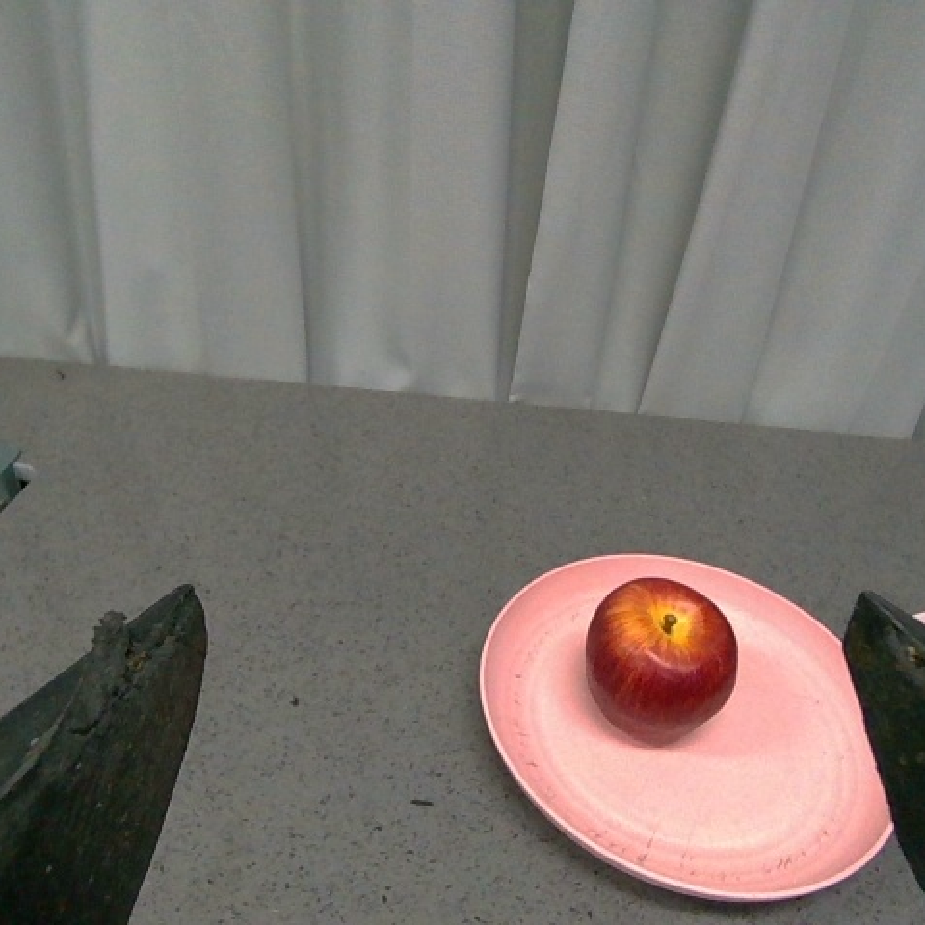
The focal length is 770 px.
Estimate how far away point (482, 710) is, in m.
0.439
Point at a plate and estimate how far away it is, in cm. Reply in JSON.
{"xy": [764, 808], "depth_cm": 39.1}
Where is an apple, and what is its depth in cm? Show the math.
Pixel: (661, 644)
Edges: (661, 579), (661, 742)
Size in pixels = 742 - 579 = 163 px
Physical size ~ 8.5 cm
Distance from the camera = focal length * physical size / size in pixels = 770 * 8.5 / 163 = 40.2 cm
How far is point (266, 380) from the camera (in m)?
0.766
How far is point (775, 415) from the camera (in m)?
0.743
